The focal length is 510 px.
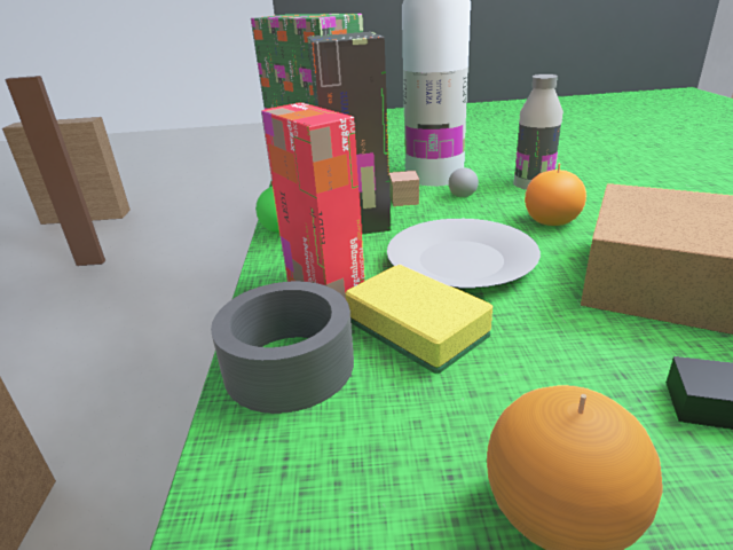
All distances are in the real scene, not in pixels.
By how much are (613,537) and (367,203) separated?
0.430 meters

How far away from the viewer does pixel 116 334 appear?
188.0 centimetres

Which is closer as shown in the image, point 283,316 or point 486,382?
point 486,382

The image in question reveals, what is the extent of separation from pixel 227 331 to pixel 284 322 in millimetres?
69

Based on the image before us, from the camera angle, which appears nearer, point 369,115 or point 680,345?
point 680,345

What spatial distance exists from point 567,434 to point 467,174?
48.2 cm

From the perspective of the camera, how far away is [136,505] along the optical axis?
4.055 ft

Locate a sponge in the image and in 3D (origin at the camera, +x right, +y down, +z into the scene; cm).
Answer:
(419,316), at (4.2, 3.3, 39.9)

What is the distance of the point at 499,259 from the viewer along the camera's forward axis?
1.735 ft

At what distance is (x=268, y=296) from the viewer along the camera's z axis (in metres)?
0.413

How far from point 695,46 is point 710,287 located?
1072 millimetres

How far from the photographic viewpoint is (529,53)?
1.169m

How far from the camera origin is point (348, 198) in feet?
1.384

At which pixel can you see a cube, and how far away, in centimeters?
[404,188], 66.9 centimeters

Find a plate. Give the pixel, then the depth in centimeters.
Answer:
(465,251), 54.9 centimeters

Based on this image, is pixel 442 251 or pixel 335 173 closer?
pixel 335 173

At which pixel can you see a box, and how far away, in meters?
(363,99), 0.535 meters

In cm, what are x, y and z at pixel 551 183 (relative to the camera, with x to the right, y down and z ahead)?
(20.5, -10.1, 56.7)

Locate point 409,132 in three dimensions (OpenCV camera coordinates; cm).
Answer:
(6.1, -20.2, 72.4)

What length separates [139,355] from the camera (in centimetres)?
175.7

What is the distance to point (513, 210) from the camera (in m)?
0.648
